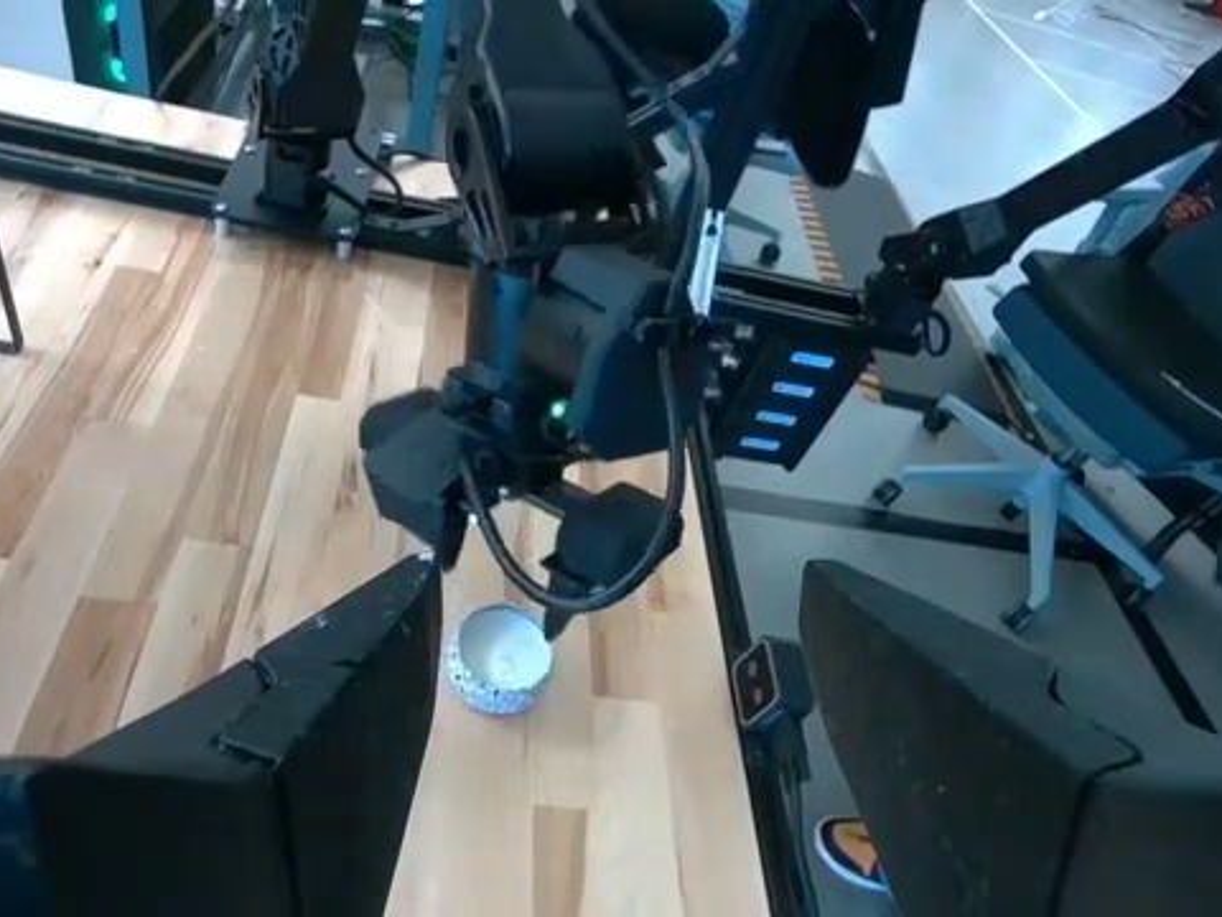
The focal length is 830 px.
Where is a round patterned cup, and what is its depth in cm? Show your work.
Location: (497, 648)
Edge pixels: (463, 623), (537, 697)
Span in pixels = sqrt((537 - 463)**2 + (697 - 623)**2) = 105 px
Real span ~ 6.2 cm
Distance = focal length * real span / span in pixels = 830 * 6.2 / 105 = 49.0 cm
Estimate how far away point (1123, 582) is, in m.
2.120
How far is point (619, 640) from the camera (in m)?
0.556
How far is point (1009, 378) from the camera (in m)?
2.751
